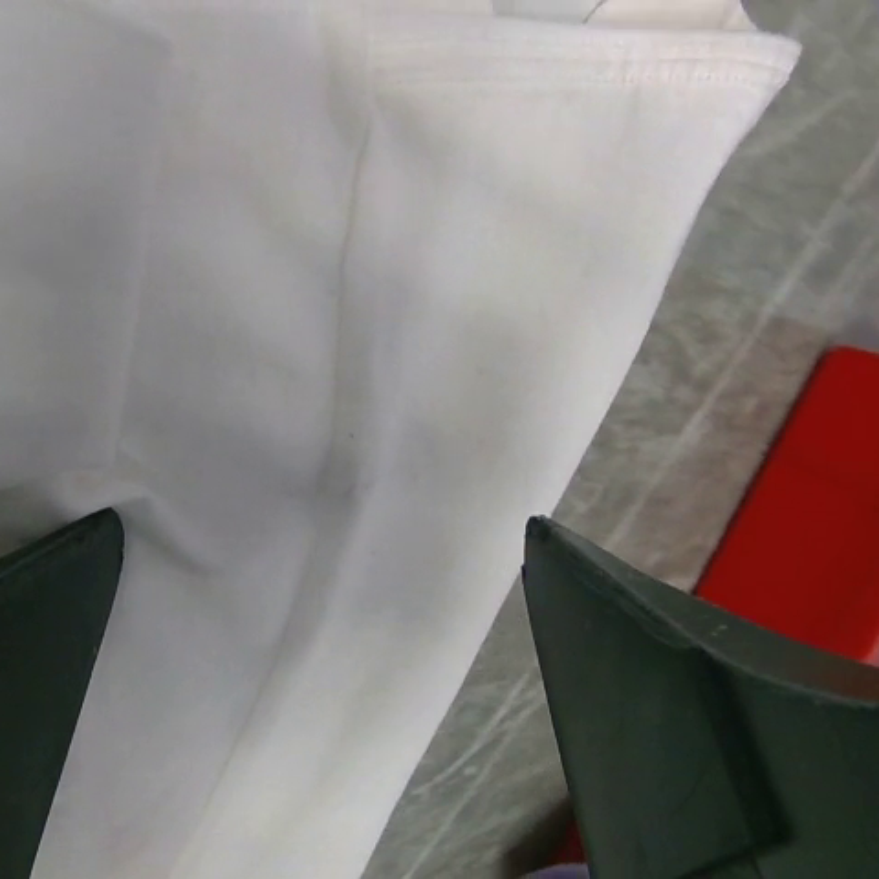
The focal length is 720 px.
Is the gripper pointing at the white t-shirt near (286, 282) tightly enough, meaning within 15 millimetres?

no

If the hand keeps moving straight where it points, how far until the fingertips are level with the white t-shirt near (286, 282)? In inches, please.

1.4

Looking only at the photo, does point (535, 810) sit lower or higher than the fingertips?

lower

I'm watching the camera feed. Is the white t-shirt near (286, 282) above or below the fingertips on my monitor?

above

